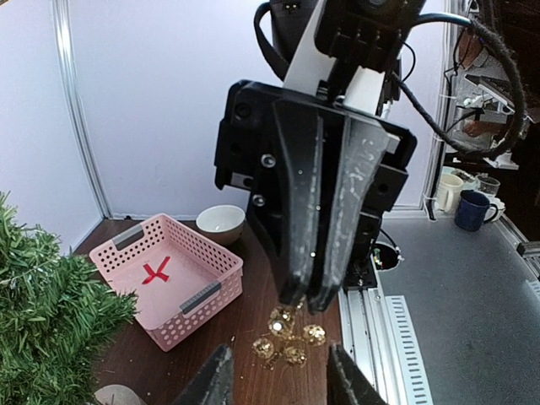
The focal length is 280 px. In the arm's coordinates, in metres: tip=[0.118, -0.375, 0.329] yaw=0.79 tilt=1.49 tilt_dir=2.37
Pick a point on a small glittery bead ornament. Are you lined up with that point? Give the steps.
Small glittery bead ornament: pixel (317, 333)
Going straight down, the gripper lands at: (280, 358)
Error right in the image ≈ 0.015 m
Error up in the image ≈ 0.016 m
Image right, in the arm's axes = (cos(yaw), sin(yaw)) = (cos(0.79), sin(0.79)) = (0.704, 0.710)
Image up, in the arm's axes = (-sin(yaw), cos(yaw)) = (-0.710, 0.704)
Move = error right × image right + error up × image up = 0.015 × (0.704, 0.710) + 0.016 × (-0.710, 0.704) = (-0.001, 0.022) m
New position = tip + move = (0.118, -0.375) + (-0.001, 0.022) = (0.117, -0.353) m
Length of the move = √((-0.001)² + 0.022²) = 0.022 m
Lined up (within 0.02 m)? 0.022 ≥ 0.02, so no
